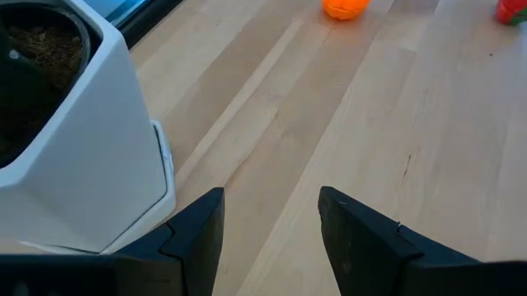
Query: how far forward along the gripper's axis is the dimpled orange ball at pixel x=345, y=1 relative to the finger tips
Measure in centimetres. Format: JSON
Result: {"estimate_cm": 26.2}
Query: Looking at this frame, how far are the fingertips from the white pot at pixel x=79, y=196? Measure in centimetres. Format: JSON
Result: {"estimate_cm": 9.0}
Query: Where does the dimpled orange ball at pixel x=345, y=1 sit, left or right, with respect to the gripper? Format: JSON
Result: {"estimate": "right"}
